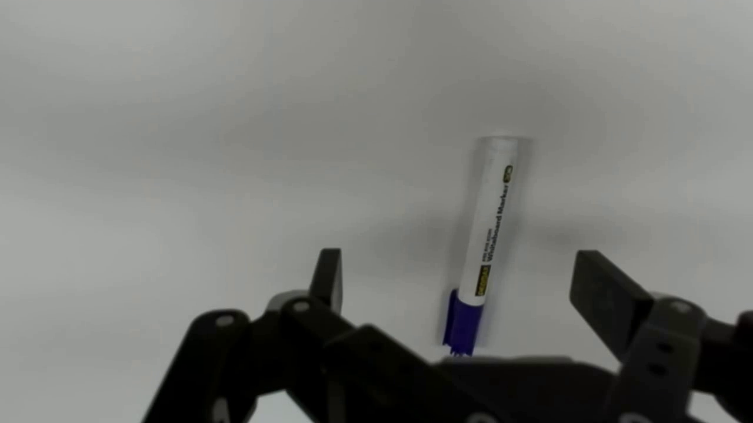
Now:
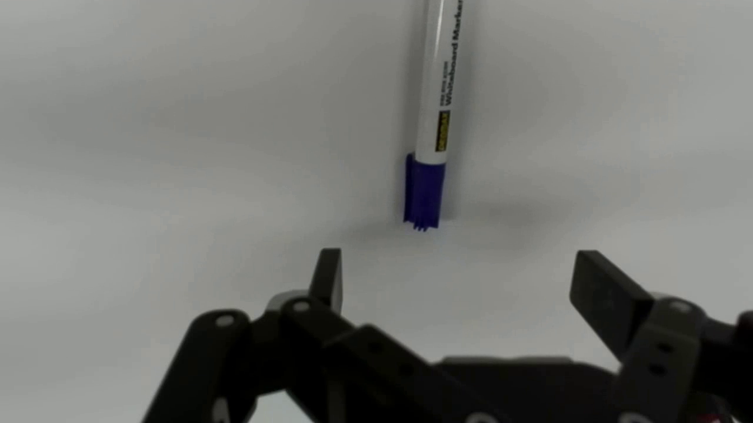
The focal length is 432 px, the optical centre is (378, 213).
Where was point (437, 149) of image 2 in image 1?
[477, 294]
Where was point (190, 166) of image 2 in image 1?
[277, 273]
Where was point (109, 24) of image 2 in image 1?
[239, 168]
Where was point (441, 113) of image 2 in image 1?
[482, 266]
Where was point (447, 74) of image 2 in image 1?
[490, 238]
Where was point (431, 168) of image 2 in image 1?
[470, 308]
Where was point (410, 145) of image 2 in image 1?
[455, 283]
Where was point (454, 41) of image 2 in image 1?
[498, 214]
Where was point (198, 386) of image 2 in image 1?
on the gripper
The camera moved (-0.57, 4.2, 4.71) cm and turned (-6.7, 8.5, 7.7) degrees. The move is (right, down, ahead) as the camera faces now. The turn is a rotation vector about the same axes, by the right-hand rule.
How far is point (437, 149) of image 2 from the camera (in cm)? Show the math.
In image 1: (477, 294)
Lens distortion: small
With the camera's turn undone = (477, 294) rotated by (6.7, -8.5, -7.7) degrees = (417, 232)
Disparity in y = 232 - 149 = 83 px
Pixels from centre = 232 - 213 = 19 px
Depth = (focal length * move down - pixels from centre * move ahead) / disparity = (432 * 4.2 - 19 * 4.71) / 83 = (1814.4 - 89.49) / 83 = 1724.91 / 83 = 20.8 cm
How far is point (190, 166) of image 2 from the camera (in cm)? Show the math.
In image 1: (277, 273)
Lens distortion: small
With the camera's turn undone = (277, 273) rotated by (6.7, -8.5, -7.7) degrees = (214, 242)
Disparity in y = 242 - 166 = 76 px
Pixels from centre = 242 - 213 = 29 px
Depth = (focal length * move down - pixels from centre * move ahead) / disparity = (432 * 4.2 - 29 * 4.71) / 76 = (1814.4 - 136.59) / 76 = 1677.81 / 76 = 22.1 cm
